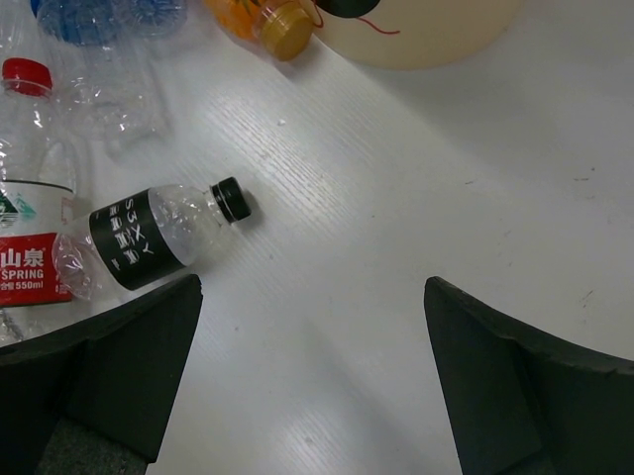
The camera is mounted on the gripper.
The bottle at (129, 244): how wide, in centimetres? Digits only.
5.9
